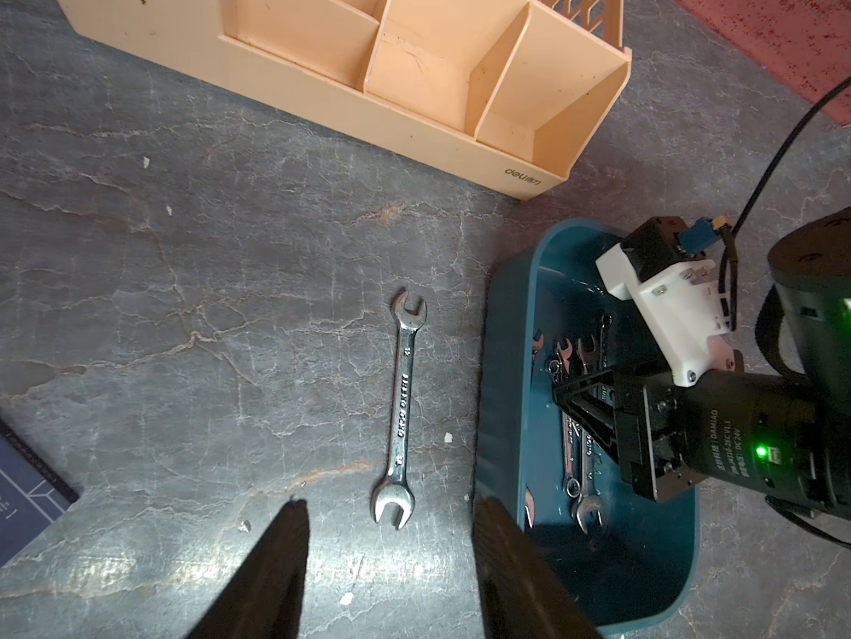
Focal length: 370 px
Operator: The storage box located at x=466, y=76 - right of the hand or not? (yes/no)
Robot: yes
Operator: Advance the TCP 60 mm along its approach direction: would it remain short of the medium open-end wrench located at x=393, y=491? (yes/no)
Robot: yes
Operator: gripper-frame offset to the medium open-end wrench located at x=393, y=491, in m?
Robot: 0.001 m right / 0.127 m down / 0.107 m forward
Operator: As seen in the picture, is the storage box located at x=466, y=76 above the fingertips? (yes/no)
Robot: yes
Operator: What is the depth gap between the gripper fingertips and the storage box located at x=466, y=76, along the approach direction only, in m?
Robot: 0.250 m
